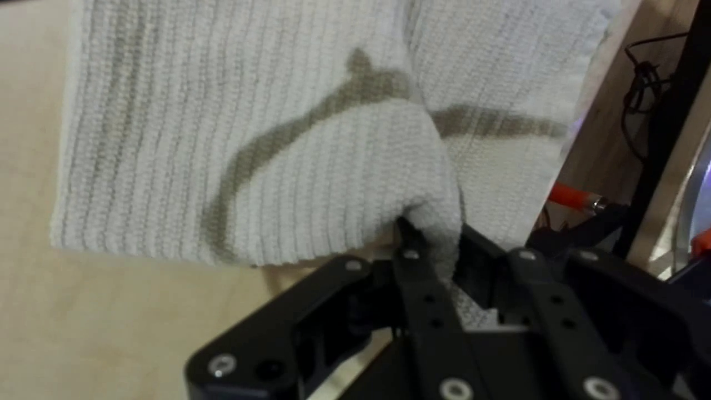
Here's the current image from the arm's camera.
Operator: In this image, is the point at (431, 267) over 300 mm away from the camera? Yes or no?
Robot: No.
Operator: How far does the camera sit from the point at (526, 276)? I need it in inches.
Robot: 4
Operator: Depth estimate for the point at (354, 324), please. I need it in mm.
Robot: 122
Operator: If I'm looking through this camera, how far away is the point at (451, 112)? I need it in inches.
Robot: 7
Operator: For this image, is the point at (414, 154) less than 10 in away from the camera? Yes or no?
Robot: Yes.
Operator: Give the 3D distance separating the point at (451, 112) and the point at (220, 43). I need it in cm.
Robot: 10
